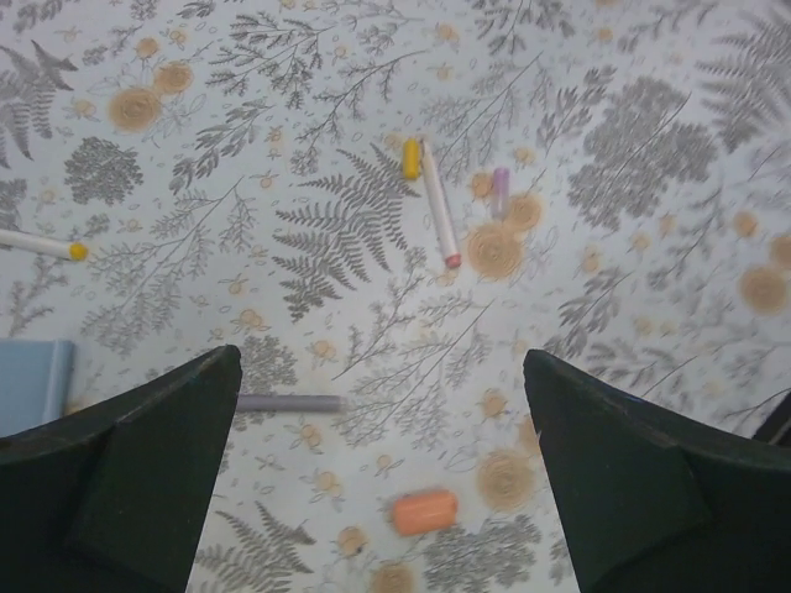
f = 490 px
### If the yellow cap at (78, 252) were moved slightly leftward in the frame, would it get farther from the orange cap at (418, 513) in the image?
yes

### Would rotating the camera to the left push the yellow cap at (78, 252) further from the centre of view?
no

